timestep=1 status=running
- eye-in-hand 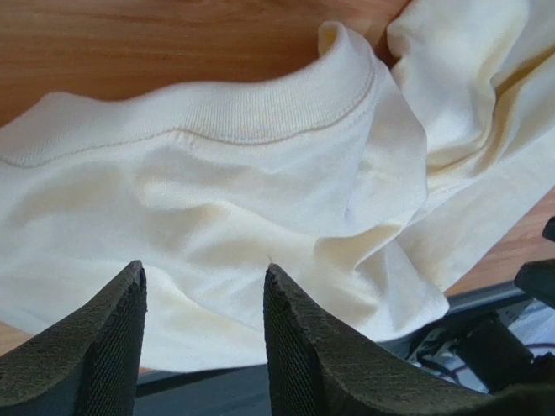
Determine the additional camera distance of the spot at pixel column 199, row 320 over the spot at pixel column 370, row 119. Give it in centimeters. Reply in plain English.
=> About 5.3 cm.
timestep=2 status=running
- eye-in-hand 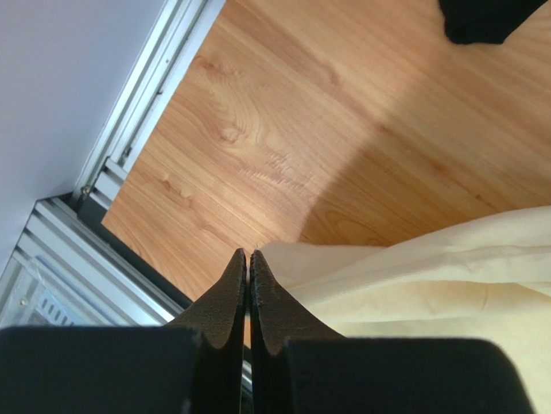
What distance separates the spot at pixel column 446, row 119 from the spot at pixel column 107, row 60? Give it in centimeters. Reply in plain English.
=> Somewhere around 31.1 cm.
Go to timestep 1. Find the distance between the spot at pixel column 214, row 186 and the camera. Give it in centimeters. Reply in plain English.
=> I'd estimate 20.7 cm.
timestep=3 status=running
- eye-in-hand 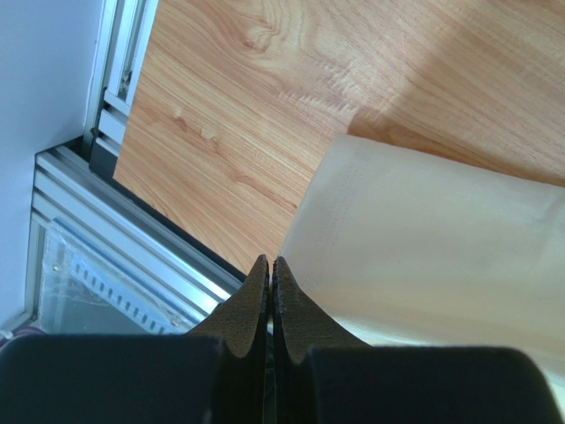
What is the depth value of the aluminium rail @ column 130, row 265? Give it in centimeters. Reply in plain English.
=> It's about 36.9 cm away.
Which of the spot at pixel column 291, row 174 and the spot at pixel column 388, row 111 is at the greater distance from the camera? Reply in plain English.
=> It's the spot at pixel column 291, row 174.
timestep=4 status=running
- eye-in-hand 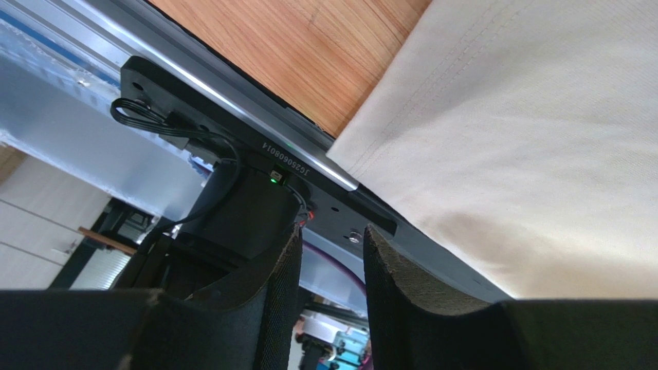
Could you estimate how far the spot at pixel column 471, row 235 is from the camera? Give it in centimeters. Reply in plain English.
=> It's 20.7 cm away.
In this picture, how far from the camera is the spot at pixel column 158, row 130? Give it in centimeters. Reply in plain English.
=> Close to 21.8 cm.
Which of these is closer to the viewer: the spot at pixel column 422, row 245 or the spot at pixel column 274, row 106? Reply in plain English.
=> The spot at pixel column 274, row 106 is closest.
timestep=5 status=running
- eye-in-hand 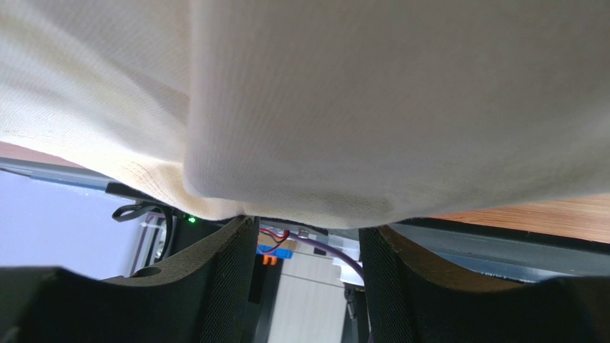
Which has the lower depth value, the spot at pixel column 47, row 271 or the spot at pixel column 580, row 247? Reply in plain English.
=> That's the spot at pixel column 47, row 271.
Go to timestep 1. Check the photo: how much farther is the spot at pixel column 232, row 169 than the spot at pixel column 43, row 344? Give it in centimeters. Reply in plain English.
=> About 12.0 cm further away.
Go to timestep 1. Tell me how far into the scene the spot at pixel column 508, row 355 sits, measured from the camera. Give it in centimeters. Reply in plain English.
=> Looks like 61.7 cm.
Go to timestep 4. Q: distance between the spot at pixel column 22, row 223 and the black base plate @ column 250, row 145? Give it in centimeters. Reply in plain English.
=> ~335.3 cm
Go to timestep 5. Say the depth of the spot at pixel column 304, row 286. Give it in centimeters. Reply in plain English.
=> Approximately 336.7 cm.
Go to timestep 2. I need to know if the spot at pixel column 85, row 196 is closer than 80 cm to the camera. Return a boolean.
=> True
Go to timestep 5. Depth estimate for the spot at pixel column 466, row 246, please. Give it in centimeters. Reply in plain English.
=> That's 20.8 cm.
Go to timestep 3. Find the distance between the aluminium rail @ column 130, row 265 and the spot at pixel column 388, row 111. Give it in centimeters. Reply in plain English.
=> Somewhere around 28.0 cm.
